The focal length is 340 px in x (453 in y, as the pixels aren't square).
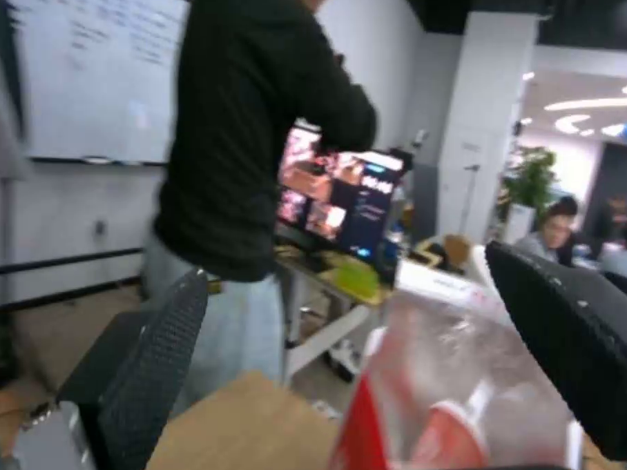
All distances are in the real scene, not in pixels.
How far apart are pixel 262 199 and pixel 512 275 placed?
64.0 cm

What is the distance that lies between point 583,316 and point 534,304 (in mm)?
16

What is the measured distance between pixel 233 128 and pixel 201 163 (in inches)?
3.43

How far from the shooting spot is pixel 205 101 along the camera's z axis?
650mm

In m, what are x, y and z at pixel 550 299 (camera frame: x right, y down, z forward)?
(0.063, 0.013, 0.087)

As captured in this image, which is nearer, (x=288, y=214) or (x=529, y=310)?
(x=529, y=310)

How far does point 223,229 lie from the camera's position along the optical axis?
692 millimetres

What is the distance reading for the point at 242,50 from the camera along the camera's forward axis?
0.621 metres

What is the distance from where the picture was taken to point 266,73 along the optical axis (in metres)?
0.641

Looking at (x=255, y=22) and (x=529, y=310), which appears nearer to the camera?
(x=529, y=310)

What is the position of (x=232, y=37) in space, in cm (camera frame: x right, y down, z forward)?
(-14.7, -27.0, 61.4)

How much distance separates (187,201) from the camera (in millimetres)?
698

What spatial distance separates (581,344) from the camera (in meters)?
0.077

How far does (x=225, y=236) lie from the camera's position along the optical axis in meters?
0.694

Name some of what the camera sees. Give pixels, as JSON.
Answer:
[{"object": "red cup", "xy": [444, 442]}]

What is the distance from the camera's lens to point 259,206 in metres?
0.711

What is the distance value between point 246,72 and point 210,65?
0.069 meters
